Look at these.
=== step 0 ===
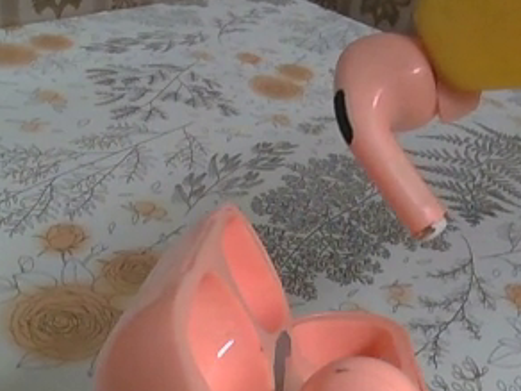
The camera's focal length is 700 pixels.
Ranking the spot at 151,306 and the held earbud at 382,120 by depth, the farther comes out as the held earbud at 382,120.
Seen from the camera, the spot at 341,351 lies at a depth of 4.2 inches.
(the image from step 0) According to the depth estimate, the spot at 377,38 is 4.0 inches from the camera.
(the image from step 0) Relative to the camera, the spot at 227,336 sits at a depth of 3.0 inches.
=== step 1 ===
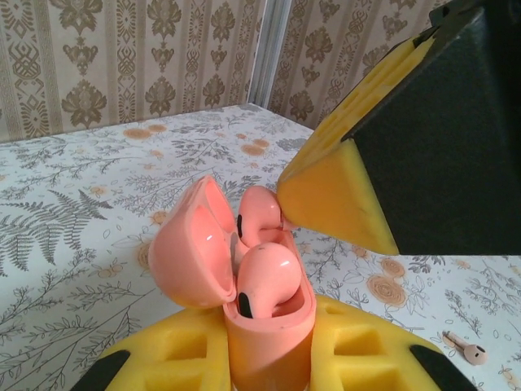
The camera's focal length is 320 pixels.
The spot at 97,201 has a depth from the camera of 13.1 inches.
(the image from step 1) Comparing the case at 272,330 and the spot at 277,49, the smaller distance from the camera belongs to the case at 272,330.
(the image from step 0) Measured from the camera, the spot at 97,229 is 13.1 inches away.
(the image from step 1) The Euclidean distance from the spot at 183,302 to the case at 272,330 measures 0.8 inches.
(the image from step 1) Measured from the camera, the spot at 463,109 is 2.6 inches away.
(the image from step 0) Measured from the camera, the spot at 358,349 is 4.2 inches away.
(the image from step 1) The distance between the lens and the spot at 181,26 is 21.9 inches.
